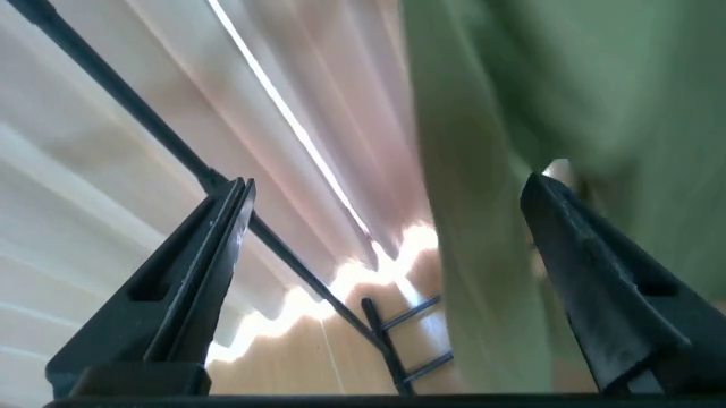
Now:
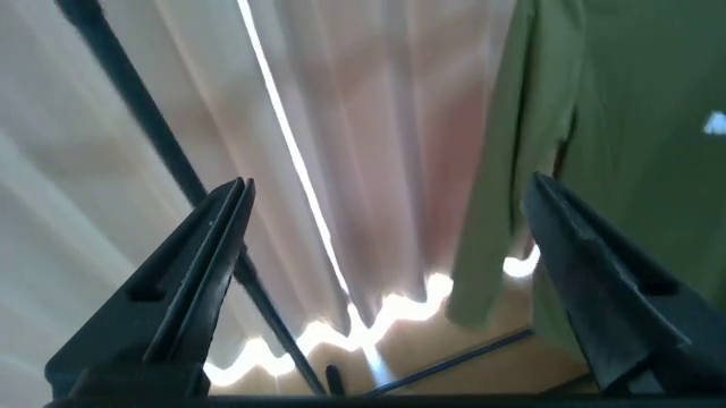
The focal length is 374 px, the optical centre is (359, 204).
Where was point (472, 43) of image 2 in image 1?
out of view
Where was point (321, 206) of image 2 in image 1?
[321, 154]
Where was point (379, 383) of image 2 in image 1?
[412, 306]
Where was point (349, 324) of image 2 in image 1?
[377, 260]
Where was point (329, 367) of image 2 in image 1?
[364, 300]
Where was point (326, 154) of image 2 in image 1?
[312, 103]
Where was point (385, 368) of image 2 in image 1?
[417, 294]
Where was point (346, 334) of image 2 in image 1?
[375, 270]
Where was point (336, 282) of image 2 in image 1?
[355, 225]
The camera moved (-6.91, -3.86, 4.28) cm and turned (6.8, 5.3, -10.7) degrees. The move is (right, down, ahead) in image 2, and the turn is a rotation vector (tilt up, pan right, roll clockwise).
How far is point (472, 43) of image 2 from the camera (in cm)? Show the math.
In image 1: out of view, so can't triangulate
Depth: about 64.9 cm
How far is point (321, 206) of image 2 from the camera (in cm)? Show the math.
In image 1: (321, 154)
Lens distortion: small
Without the rotation = (321, 154) rotated by (-6.8, -5.3, 10.7) degrees = (292, 189)
Parallax in x = 292 - 321 = -29 px
Pixels from centre = 292 - 359 = -67 px
Depth = (focal length * move right - pixels from centre * move ahead) / parallax = (374 * (-6.91) - (-67) * 4.28) / (-29) = (-2584.34 - (-286.76)) / (-29) = -2297.58 / (-29) = 79.2 cm
